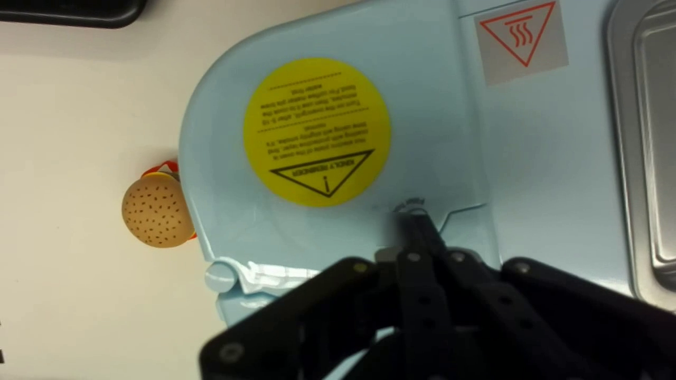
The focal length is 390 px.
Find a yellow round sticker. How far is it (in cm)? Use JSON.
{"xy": [317, 132], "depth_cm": 16.9}
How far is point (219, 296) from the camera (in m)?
0.194
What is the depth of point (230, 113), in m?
0.171
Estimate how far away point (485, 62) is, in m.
0.165
